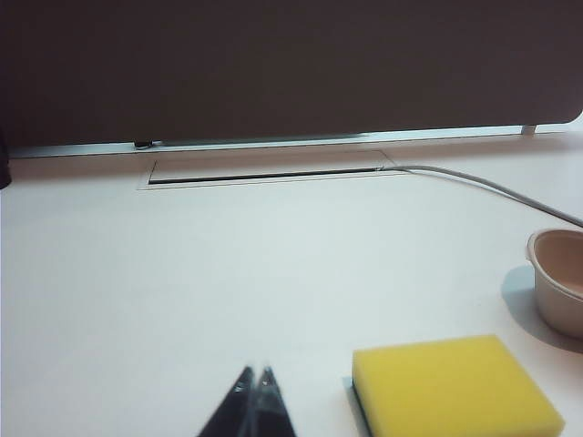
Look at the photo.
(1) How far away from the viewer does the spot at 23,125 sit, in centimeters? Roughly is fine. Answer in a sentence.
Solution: The spot at 23,125 lies at roughly 61 cm from the camera.
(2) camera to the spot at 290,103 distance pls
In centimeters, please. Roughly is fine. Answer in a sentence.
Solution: The depth of the spot at 290,103 is 67 cm.
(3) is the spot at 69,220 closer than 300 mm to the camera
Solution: No
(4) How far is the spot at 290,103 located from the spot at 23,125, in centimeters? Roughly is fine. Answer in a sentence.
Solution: Taking depth into account, the spot at 290,103 and the spot at 23,125 are 40 cm apart.
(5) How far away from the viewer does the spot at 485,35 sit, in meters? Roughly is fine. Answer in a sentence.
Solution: The range from the camera to the spot at 485,35 is 0.67 m.
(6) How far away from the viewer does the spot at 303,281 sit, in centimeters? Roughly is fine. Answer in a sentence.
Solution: The spot at 303,281 appears at a camera distance of 38 cm.
